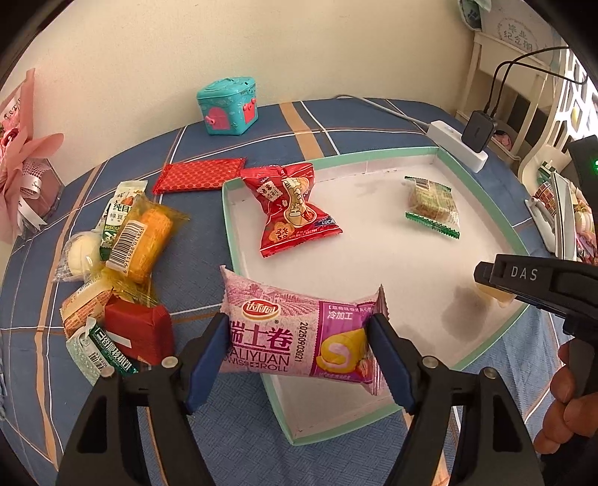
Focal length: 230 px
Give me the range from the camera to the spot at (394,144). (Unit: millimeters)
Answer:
About 294 mm.
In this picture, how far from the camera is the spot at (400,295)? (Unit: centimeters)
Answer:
About 17.7 cm.
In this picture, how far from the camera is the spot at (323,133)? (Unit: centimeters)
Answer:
About 30.1 cm.
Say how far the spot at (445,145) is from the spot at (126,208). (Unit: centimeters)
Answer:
About 48.0 cm.
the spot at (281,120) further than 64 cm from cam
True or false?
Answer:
False.
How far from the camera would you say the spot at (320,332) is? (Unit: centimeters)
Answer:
About 10.2 cm.
